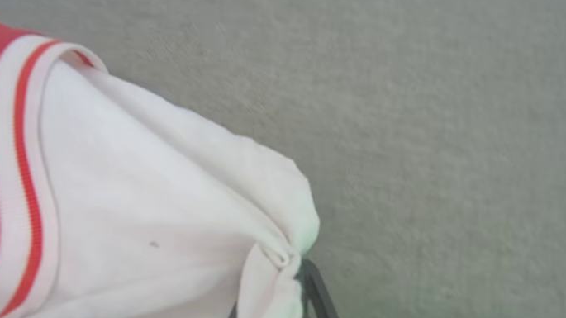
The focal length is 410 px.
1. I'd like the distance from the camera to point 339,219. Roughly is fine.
Around 6 in.
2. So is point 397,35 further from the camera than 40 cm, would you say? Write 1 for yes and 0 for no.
0
